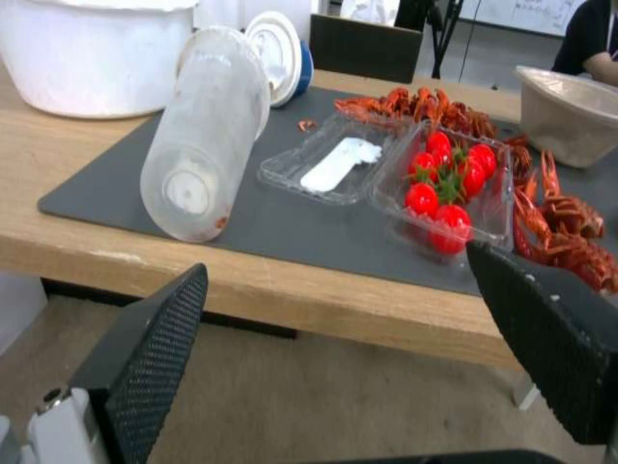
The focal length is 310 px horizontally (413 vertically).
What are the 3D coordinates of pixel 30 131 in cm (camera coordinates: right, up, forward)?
(-28.9, 8.1, 32.5)

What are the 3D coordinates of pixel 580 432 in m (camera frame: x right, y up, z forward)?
(0.063, -0.034, 0.072)

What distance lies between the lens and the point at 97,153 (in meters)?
0.307

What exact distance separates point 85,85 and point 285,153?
0.220m

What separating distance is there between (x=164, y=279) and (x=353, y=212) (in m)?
0.155

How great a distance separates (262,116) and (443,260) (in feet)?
0.630

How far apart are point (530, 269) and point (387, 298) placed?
0.400 feet

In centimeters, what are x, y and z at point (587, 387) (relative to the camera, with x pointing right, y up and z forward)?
(6.2, -2.5, 6.9)

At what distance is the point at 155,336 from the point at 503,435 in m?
1.311

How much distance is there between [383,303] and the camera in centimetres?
20.5

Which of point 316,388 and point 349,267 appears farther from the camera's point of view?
point 316,388

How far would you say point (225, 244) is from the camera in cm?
22.7

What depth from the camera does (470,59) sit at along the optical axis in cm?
267.8

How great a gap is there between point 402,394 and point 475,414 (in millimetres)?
264

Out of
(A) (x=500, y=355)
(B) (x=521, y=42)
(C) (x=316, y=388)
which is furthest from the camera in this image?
(B) (x=521, y=42)

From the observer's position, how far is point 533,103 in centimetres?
43.8

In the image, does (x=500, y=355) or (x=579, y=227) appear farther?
(x=579, y=227)

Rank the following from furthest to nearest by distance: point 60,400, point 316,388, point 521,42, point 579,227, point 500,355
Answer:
point 521,42
point 316,388
point 579,227
point 500,355
point 60,400

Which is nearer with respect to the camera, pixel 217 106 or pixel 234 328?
pixel 217 106

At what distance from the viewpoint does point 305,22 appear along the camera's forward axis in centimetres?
73.5

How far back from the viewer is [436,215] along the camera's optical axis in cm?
24.5

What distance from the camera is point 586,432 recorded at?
2.77 inches

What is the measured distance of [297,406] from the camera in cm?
103.9
